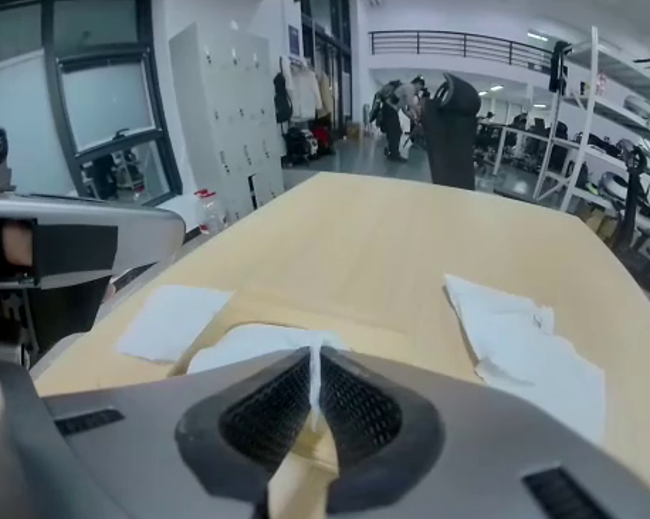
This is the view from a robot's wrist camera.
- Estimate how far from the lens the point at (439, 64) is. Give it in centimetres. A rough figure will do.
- 366cm
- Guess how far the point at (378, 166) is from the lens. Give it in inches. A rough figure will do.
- 109in
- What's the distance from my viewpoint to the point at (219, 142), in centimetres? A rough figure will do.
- 143cm
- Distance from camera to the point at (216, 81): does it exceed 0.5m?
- Yes
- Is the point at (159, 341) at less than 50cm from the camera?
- Yes
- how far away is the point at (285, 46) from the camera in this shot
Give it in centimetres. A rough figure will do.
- 209cm
